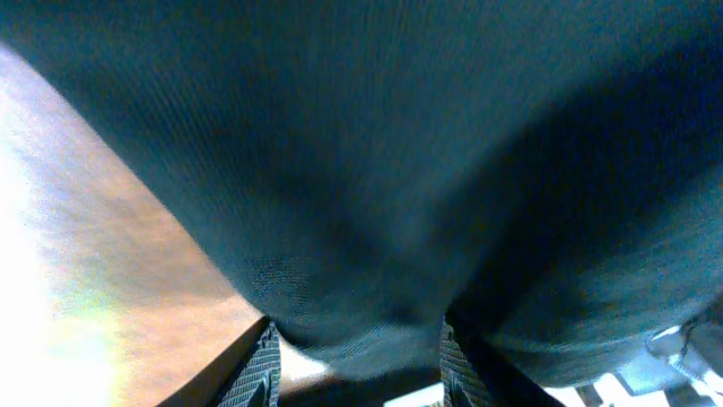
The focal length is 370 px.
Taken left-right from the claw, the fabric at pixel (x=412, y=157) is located 11 mm to the right.
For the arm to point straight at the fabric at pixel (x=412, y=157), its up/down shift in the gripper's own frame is 48 mm up.
